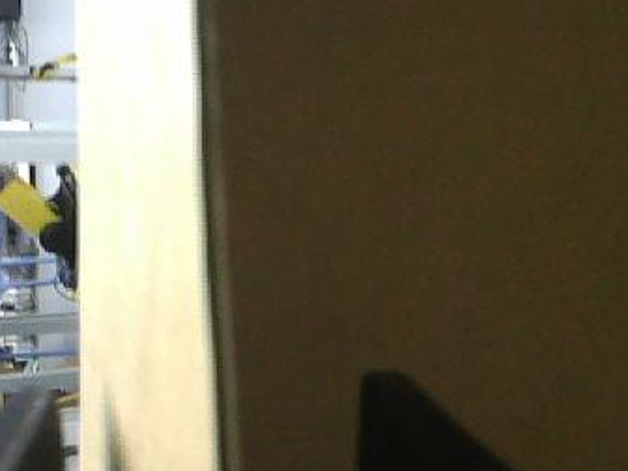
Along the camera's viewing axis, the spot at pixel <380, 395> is 11 cm out.
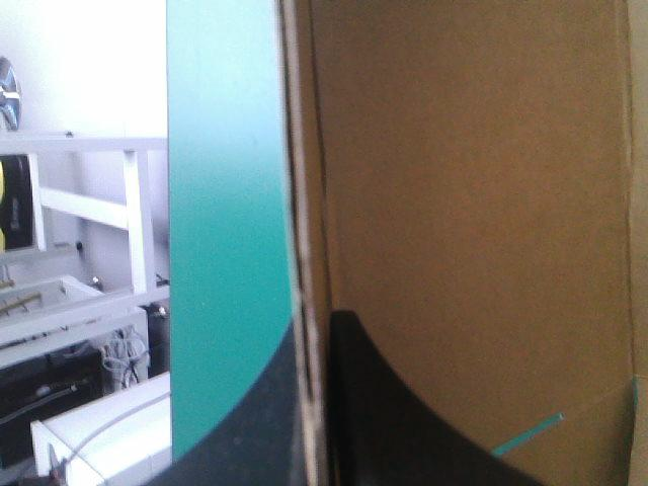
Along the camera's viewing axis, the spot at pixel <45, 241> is 290 cm out.
